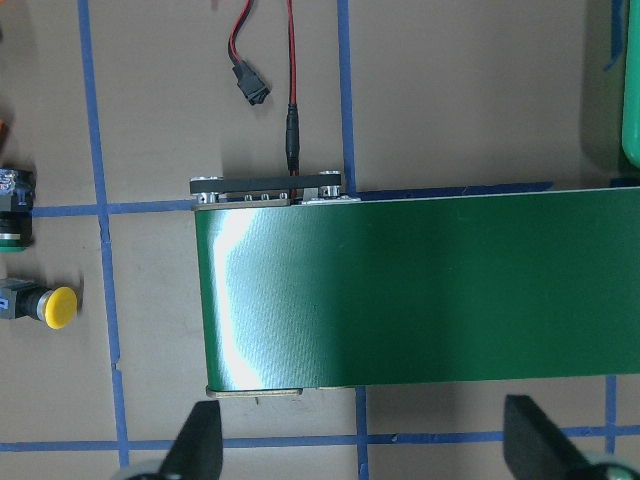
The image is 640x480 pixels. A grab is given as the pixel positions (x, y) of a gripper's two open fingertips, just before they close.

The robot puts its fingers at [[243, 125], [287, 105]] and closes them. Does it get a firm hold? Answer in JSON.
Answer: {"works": false, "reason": "misses"}

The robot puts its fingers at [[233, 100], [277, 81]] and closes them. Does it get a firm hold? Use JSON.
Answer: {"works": true}

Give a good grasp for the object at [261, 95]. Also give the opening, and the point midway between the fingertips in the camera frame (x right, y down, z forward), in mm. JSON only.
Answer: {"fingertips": [[230, 94], [268, 68]], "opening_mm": 42, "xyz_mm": [-67, -146, 424]}

